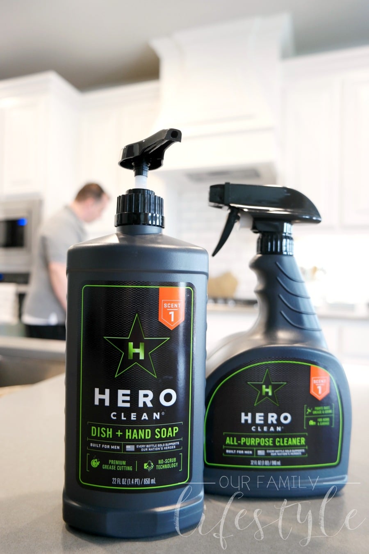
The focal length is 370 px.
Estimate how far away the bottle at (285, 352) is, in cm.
33.5
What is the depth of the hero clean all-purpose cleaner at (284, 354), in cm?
33.5
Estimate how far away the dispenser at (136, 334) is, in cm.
26.7
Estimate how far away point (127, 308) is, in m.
0.239
